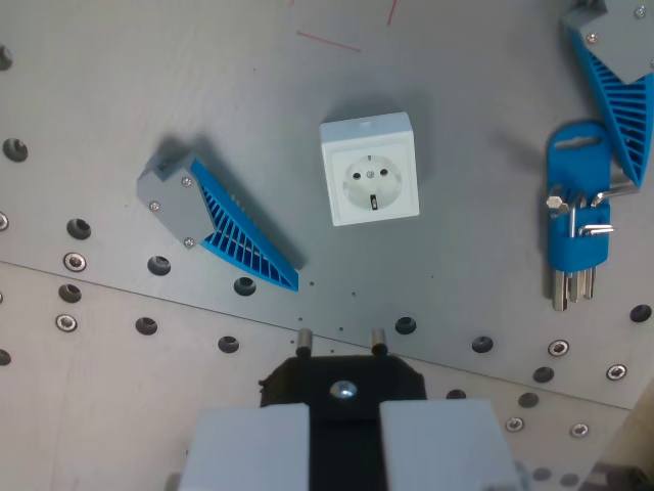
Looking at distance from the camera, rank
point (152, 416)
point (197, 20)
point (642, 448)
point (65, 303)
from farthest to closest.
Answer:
point (642, 448) > point (152, 416) > point (65, 303) > point (197, 20)

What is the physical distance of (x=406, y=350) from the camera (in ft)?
1.757

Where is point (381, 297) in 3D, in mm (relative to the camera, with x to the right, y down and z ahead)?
(50, 38, 512)

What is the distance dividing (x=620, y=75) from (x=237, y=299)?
321 millimetres

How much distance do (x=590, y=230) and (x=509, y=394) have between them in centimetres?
17.3

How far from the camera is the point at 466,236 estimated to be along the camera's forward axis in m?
0.488

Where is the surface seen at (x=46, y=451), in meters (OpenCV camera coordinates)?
(-0.255, 0.187, 0.589)

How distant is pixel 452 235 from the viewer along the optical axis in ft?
1.599

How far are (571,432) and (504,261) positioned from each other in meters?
0.197

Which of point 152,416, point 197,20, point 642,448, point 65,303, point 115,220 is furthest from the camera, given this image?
point 642,448

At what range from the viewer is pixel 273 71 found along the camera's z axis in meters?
0.431

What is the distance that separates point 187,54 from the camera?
16.83 inches

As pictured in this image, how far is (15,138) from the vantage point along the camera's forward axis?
0.455m

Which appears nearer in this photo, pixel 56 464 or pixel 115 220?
pixel 115 220

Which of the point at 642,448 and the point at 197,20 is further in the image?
the point at 642,448

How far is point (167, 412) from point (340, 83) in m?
0.329

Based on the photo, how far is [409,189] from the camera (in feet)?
1.378

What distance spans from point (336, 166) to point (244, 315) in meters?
0.171

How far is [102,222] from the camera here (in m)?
0.483

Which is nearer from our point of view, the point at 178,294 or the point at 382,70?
the point at 382,70

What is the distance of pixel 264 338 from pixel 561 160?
274 mm

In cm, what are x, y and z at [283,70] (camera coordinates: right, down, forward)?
(-2.6, -12.4, 43.1)

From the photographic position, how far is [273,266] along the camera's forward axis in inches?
18.61
